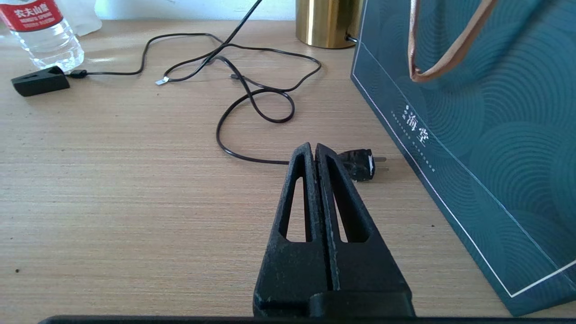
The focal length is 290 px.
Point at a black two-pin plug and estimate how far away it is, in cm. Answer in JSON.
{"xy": [360, 164], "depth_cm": 28.2}
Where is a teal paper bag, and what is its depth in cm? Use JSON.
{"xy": [477, 135], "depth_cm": 20.9}
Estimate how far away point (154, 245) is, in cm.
24.4
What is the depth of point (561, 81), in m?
0.149
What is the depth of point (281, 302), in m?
0.067
